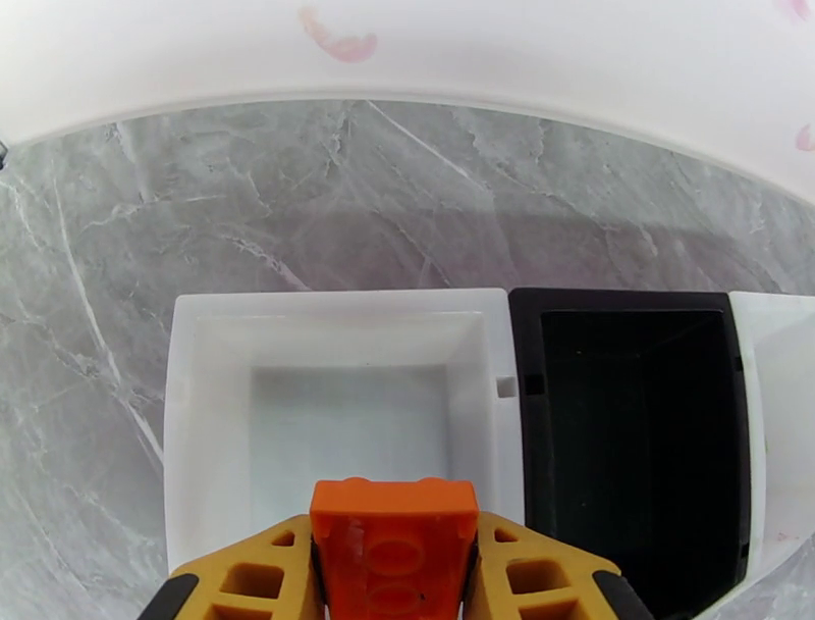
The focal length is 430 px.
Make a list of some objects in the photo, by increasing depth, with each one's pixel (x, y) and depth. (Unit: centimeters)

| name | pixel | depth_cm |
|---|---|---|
| white plastic bin | [269, 397] | 20.3 |
| black plastic bin | [634, 410] | 21.0 |

